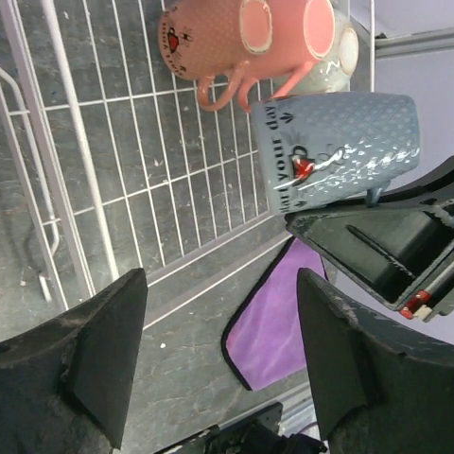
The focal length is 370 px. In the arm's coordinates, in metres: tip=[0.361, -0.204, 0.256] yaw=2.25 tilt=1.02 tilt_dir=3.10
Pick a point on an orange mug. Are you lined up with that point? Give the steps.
Orange mug: pixel (303, 23)
Going straight down, the gripper lands at: (69, 230)
Error right in the image ≈ 0.200 m
Error up in the image ≈ 0.163 m
Image right, in the arm's axes = (cos(yaw), sin(yaw)) = (cos(2.25), sin(2.25)) = (-0.628, 0.778)
Image up, in the arm's axes = (-sin(yaw), cos(yaw)) = (-0.778, -0.628)
Move = error right × image right + error up × image up = 0.200 × (-0.628, 0.778) + 0.163 × (-0.778, -0.628) = (-0.252, 0.053) m
Target = tip + move = (0.361, -0.204) + (-0.252, 0.053) = (0.109, -0.151) m
Length of the move = √((-0.252)² + 0.053²) = 0.258 m
Lined up (within 0.02 m)? 0.258 ≥ 0.02, so no
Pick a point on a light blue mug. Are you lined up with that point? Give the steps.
Light blue mug: pixel (330, 147)
Going straight down, the gripper lands at: (69, 230)
Error right in the image ≈ 0.076 m
Error up in the image ≈ 0.052 m
Image right, in the arm's axes = (cos(yaw), sin(yaw)) = (cos(2.25), sin(2.25)) = (-0.628, 0.778)
Image up, in the arm's axes = (-sin(yaw), cos(yaw)) = (-0.778, -0.628)
Move = error right × image right + error up × image up = 0.076 × (-0.628, 0.778) + 0.052 × (-0.778, -0.628) = (-0.088, 0.026) m
Target = tip + move = (0.361, -0.204) + (-0.088, 0.026) = (0.273, -0.178) m
Length of the move = √((-0.088)² + 0.026²) = 0.092 m
Lined up (within 0.02 m)? 0.092 ≥ 0.02, so no
